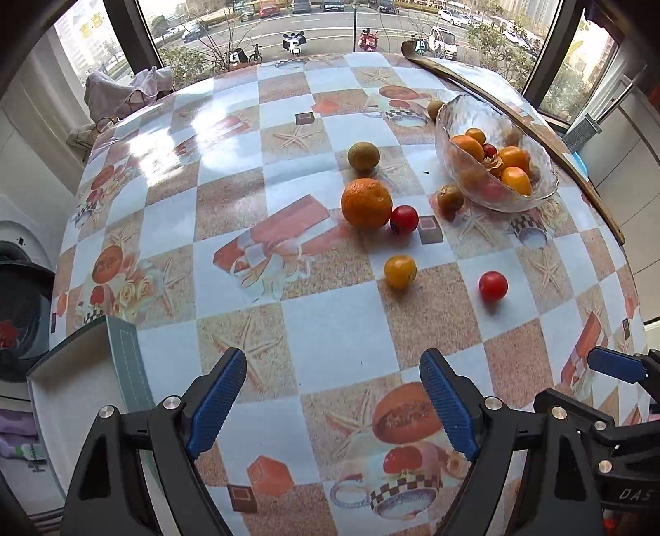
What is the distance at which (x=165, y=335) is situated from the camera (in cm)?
16.2

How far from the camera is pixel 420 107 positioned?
0.798ft

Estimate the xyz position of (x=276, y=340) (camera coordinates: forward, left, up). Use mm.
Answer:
(162, 37, -39)

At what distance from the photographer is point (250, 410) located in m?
0.15

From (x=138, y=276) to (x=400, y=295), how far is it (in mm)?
219

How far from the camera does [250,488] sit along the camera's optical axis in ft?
0.41

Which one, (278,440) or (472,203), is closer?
(278,440)

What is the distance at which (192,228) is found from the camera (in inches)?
7.53

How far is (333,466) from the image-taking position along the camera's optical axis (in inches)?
5.25

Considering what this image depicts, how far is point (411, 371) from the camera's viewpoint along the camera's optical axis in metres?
0.15

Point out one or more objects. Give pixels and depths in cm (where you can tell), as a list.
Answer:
- yellow tomato [399,271]: 15.7 cm
- red tomato [404,219]: 17.0 cm
- white tray [58,396]

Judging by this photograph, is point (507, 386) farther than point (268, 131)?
No

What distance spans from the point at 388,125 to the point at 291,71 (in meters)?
0.18

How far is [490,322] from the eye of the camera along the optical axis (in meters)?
0.16

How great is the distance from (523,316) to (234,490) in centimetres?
25.7

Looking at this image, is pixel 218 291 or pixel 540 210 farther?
pixel 540 210

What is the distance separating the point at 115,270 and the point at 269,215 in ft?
0.55

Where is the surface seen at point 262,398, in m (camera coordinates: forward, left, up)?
(0.149, 0.046, -0.076)
